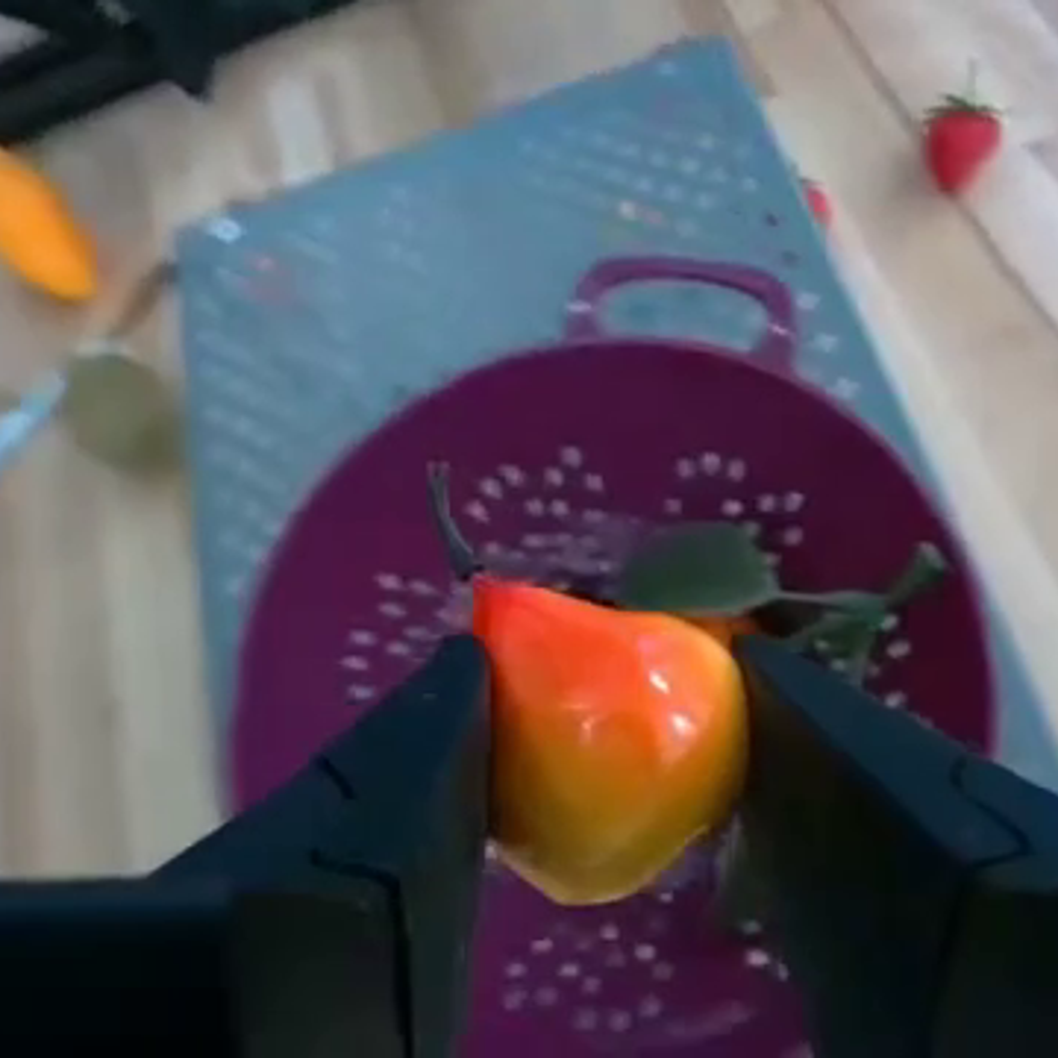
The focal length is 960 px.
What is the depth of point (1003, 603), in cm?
36.9
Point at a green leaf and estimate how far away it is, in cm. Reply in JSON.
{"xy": [697, 574], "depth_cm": 21.9}
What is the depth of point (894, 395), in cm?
26.6
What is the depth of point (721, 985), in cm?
19.9
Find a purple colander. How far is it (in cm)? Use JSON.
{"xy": [612, 436], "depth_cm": 23.0}
